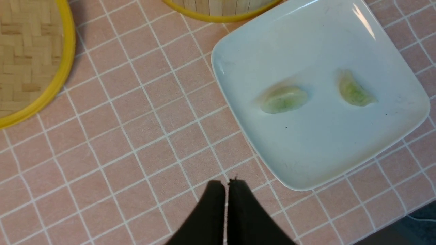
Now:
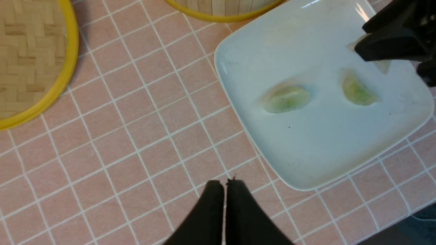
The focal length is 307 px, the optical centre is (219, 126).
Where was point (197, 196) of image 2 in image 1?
[194, 196]
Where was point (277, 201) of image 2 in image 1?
[273, 201]
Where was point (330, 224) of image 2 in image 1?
[327, 224]
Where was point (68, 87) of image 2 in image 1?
[65, 87]
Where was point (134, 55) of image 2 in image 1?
[131, 55]
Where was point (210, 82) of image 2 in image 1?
[207, 82]
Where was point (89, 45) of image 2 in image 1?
[86, 45]
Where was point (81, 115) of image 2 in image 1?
[78, 115]
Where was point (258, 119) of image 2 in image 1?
[255, 120]
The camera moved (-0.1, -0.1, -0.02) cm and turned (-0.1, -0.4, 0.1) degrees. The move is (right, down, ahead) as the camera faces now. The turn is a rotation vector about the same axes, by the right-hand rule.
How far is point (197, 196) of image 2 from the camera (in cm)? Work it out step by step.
In image 1: (194, 196)
Lens distortion: small
With the camera's turn undone = (194, 196) rotated by (0.1, 0.4, -0.1) degrees = (196, 195)
Parallax in x = 196 - 197 = -1 px, too small to triangulate
Depth ≈ 40.6 cm
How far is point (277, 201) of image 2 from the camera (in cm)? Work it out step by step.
In image 1: (273, 201)
Lens distortion: small
With the camera's turn undone = (273, 201) rotated by (0.1, 0.4, -0.1) degrees = (275, 200)
Parallax in x = 275 - 277 = -2 px, too small to triangulate
Depth ≈ 40.6 cm
